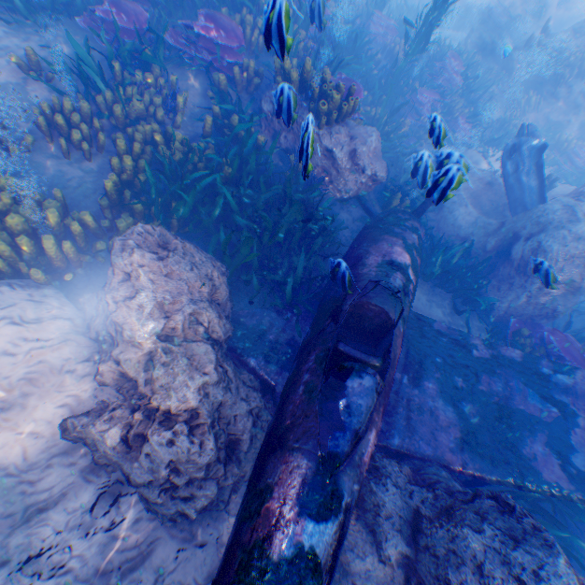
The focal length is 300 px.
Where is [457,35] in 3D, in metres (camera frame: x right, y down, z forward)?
(8.39, -13.09, 15.21)

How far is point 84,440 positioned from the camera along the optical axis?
118 inches

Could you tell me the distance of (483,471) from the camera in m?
4.08

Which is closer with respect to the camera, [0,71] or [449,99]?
[0,71]

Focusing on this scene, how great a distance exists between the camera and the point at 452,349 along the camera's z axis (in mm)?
5373

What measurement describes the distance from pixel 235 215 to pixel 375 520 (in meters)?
4.36

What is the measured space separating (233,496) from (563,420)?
5.02m

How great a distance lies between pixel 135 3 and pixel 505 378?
11207 millimetres

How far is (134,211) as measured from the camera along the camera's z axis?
15.3 ft

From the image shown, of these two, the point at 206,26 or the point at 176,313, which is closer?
the point at 176,313

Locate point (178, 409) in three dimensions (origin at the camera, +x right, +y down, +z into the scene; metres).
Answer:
(-1.12, 1.15, 2.94)

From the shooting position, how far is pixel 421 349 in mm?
5314

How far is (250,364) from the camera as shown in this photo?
4441 millimetres

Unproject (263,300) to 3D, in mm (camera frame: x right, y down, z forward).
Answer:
(-506, 139, 5139)

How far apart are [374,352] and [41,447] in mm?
3789

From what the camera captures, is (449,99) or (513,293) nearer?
(513,293)

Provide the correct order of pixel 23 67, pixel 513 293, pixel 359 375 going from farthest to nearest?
pixel 513 293, pixel 23 67, pixel 359 375

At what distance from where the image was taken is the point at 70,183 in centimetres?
487

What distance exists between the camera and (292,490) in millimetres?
2365

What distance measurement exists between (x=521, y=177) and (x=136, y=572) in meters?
11.2

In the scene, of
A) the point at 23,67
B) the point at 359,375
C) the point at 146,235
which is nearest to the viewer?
the point at 359,375

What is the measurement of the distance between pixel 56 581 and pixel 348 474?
8.99 feet

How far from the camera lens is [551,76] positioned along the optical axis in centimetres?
1226
